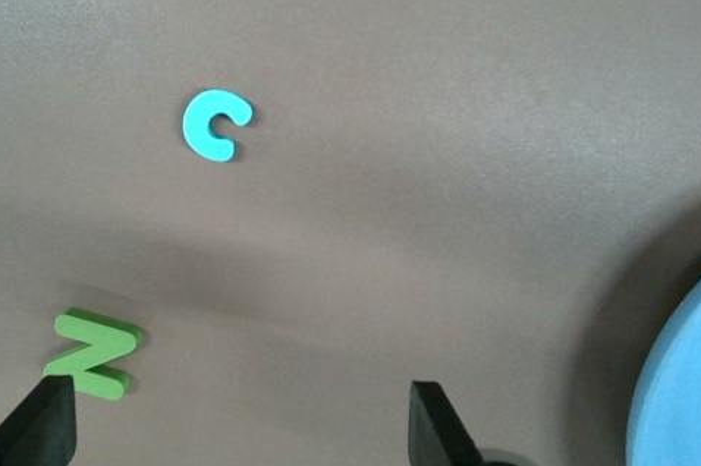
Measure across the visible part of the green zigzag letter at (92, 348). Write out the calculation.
Actual size ≈ 3.1 cm
Edge pixels: (80, 392), (102, 316)
Size in pixels = sqrt((102 - 80)^2 + (392 - 316)^2) = 79 px
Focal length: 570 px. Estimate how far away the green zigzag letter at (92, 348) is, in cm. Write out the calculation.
Depth = focal length * actual size / size in pixels = 570 * 3.1 / 79 = 22.4 cm
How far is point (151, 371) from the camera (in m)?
0.226
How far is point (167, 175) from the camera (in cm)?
21.2
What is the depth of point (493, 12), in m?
0.201
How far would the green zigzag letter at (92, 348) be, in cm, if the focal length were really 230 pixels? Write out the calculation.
Depth = focal length * actual size / size in pixels = 230 * 3.1 / 79 = 9.0 cm
